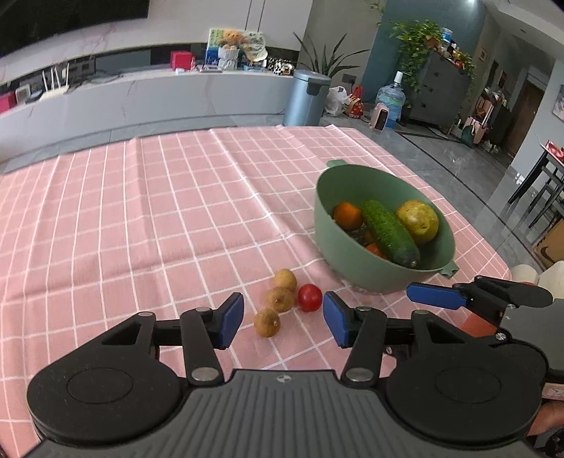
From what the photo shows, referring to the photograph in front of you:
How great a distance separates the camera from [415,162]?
1.789m

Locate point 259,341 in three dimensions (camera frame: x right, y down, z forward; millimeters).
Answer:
(-22, 105, 245)

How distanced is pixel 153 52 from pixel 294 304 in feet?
6.235

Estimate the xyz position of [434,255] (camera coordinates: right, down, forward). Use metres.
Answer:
(0.209, 0.027, 0.318)

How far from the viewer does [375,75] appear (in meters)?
2.221

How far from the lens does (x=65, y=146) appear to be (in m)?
1.125

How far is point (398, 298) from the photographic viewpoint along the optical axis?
0.316 metres

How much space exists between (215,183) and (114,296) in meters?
0.239

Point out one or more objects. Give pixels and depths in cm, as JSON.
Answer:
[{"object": "red tomato", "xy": [309, 297], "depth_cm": 27.0}, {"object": "metal bin", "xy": [306, 97], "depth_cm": 149.2}, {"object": "yellow-green pear", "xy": [417, 221], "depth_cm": 30.8}, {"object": "tablecloth", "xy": [141, 218], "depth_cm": 32.1}, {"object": "cucumber", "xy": [389, 233], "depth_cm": 26.9}, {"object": "green colander bowl", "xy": [328, 218], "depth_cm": 26.9}]

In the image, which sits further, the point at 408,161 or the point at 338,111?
the point at 338,111

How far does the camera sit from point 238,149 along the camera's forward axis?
1.647 ft

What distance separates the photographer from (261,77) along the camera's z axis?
155.9 cm

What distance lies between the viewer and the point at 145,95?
1.278 meters

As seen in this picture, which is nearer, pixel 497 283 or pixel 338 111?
pixel 497 283

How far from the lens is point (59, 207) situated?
0.300m

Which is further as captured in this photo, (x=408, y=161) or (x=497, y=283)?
(x=408, y=161)

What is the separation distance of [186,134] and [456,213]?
64.5cm

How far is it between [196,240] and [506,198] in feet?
9.532
